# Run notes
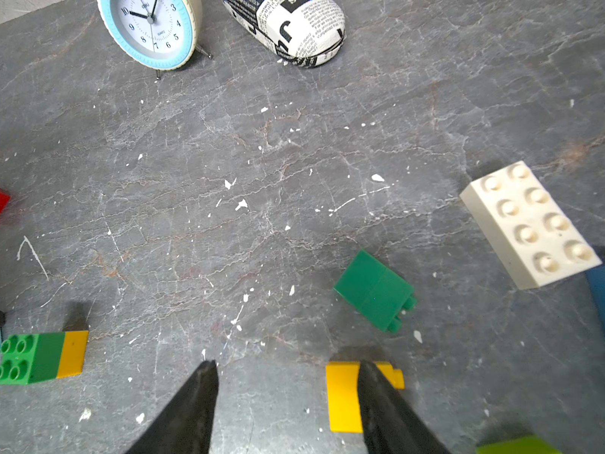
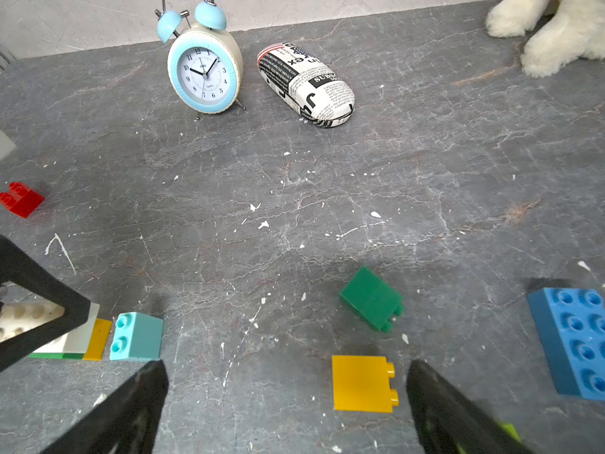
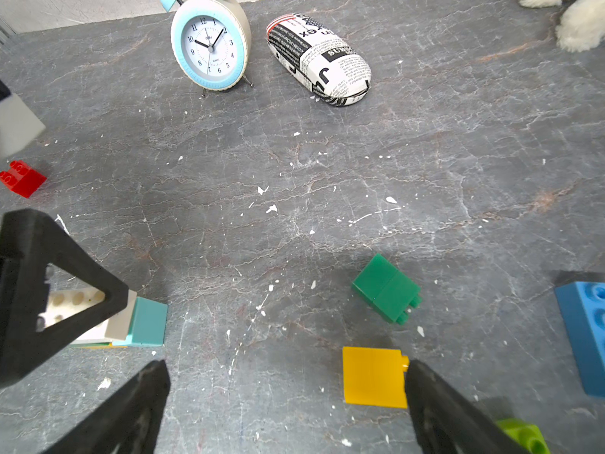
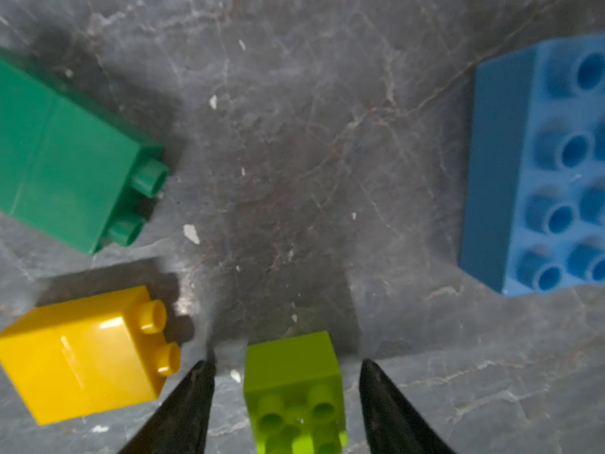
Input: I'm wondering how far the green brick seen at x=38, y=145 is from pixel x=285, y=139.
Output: 0.060 m
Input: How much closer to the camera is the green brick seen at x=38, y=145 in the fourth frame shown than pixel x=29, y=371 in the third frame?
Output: 0.043 m
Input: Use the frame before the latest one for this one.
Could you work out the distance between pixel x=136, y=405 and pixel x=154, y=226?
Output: 0.217 m
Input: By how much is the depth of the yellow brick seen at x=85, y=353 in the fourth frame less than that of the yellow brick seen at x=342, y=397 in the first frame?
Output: 0.076 m
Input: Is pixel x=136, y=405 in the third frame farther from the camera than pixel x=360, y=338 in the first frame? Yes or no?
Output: No
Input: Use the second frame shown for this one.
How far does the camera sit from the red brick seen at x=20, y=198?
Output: 0.291 m
